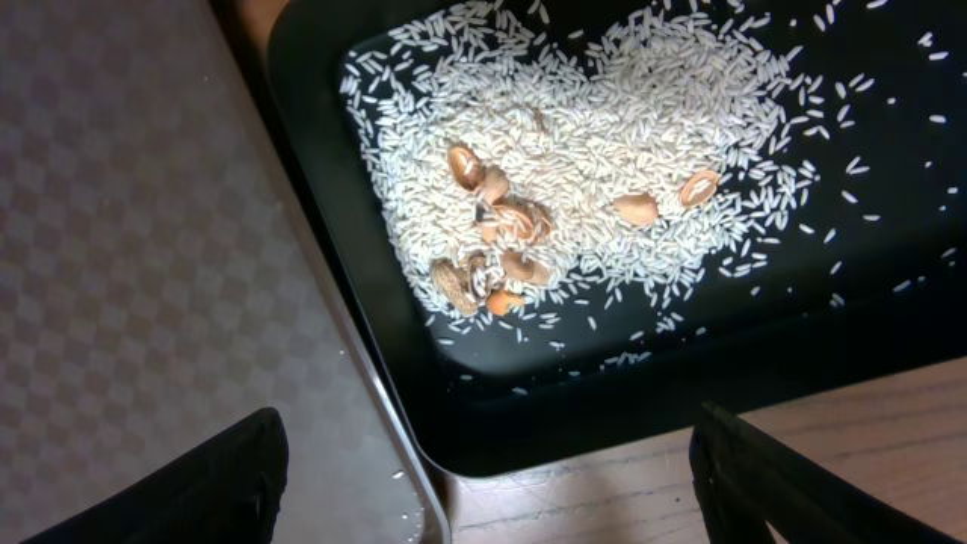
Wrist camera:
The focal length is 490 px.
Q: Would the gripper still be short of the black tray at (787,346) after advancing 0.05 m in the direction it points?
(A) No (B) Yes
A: B
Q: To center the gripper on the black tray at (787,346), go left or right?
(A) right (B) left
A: A
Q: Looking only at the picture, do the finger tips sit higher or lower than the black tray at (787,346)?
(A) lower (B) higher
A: A
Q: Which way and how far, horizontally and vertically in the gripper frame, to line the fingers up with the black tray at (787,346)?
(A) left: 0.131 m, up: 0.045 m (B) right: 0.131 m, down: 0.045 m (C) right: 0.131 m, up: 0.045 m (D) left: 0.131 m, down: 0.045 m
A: B
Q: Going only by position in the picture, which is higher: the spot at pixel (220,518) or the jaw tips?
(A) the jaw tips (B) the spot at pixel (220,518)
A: A
